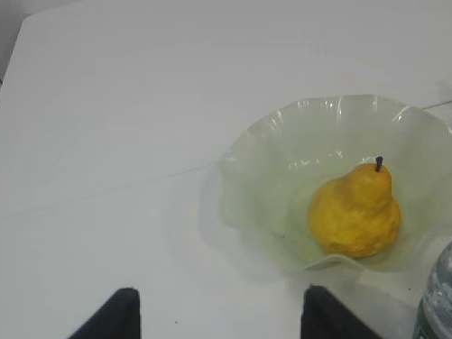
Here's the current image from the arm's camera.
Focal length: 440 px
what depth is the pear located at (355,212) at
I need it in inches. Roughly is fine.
14 inches from the camera.
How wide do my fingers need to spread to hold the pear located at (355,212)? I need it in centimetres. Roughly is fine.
Looks like 7 centimetres.
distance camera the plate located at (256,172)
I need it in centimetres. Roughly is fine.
Looks like 45 centimetres.
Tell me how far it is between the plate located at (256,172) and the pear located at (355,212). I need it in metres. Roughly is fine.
Around 0.13 metres, point to point.
